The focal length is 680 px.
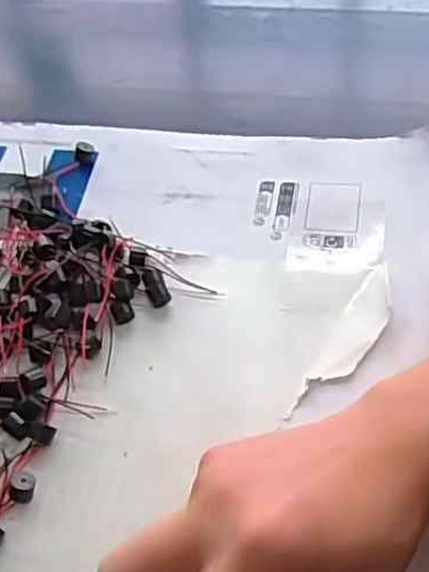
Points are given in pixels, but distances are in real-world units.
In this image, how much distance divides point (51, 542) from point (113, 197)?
0.723 feet

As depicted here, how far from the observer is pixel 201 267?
39.5 cm

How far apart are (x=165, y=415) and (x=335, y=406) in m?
0.09

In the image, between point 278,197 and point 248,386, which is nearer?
point 248,386

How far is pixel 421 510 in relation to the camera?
24.1cm

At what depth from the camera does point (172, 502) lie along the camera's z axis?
0.31 m

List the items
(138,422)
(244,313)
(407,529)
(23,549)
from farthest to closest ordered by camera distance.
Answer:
(244,313) > (138,422) > (23,549) > (407,529)

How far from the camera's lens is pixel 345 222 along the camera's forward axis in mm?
406

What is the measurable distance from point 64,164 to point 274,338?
192 mm

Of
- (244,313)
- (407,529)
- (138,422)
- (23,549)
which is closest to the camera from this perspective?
(407,529)

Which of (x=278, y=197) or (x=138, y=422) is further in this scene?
(x=278, y=197)

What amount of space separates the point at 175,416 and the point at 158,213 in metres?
0.14

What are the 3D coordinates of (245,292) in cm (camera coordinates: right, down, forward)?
(1.8, 0.5, 38.6)

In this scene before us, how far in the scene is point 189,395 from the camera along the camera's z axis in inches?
13.76

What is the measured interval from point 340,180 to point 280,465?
232mm

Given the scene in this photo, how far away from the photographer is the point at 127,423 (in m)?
0.34

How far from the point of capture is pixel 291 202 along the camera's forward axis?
1.390 ft

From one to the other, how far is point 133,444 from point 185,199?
6.58 inches

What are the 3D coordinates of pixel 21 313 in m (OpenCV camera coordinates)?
(-0.103, 0.017, 0.370)

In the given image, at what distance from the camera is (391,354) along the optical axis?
0.35 meters

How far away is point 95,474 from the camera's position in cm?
32.5

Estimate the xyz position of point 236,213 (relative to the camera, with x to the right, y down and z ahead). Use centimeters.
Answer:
(1.4, -4.3, 42.7)

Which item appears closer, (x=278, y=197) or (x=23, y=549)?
(x=23, y=549)
